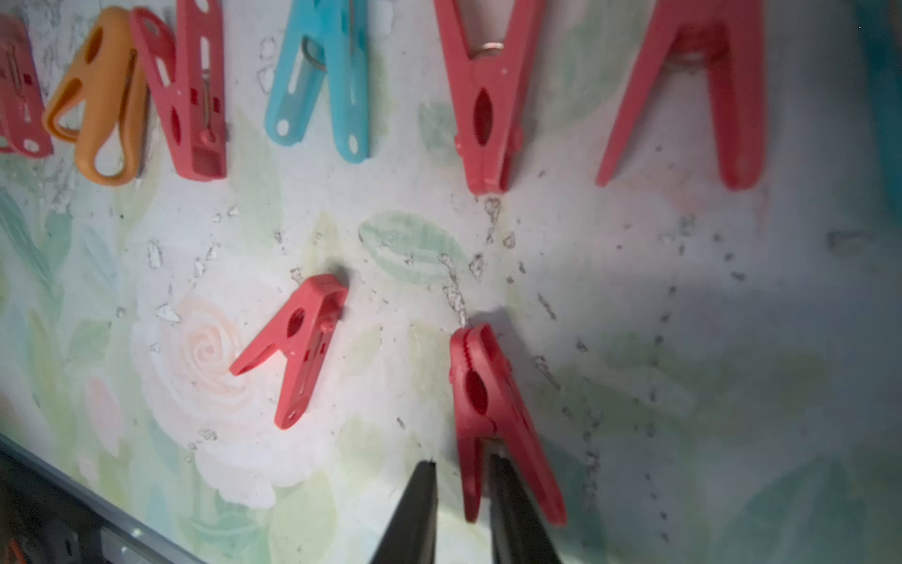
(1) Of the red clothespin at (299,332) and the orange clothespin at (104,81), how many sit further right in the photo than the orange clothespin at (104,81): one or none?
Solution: One.
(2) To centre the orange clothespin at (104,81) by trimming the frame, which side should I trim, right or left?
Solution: Right.
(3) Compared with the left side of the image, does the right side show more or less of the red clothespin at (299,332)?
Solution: Less.
